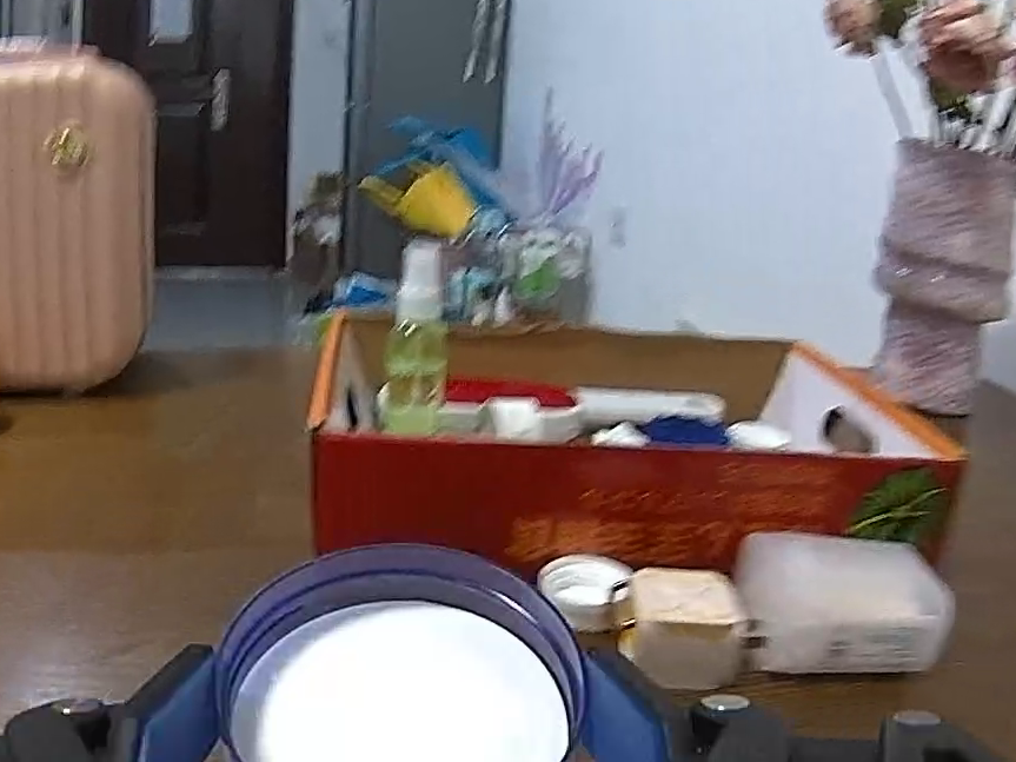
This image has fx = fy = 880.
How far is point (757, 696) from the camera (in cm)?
31.6
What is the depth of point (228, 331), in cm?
367.8
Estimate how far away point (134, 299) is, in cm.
59.0
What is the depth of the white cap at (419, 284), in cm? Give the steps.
Actual size ≈ 4.3 cm
Edges: (419, 240), (419, 320)
Size in pixels = 320 - 240 = 80 px
Depth = focal length × actual size / size in pixels = 880 × 4.3 / 80 = 47.3 cm
